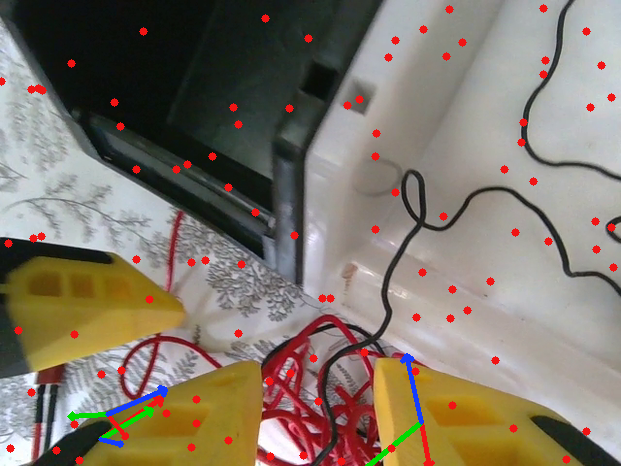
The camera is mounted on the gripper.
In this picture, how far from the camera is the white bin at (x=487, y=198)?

approx. 140 mm

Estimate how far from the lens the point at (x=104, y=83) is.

approx. 151 mm

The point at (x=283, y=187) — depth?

approx. 94 mm

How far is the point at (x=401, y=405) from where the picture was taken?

approx. 68 mm

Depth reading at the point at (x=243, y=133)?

approx. 175 mm

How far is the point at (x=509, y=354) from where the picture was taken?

approx. 99 mm

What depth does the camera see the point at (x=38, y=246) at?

approx. 133 mm

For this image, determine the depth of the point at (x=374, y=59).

approx. 77 mm

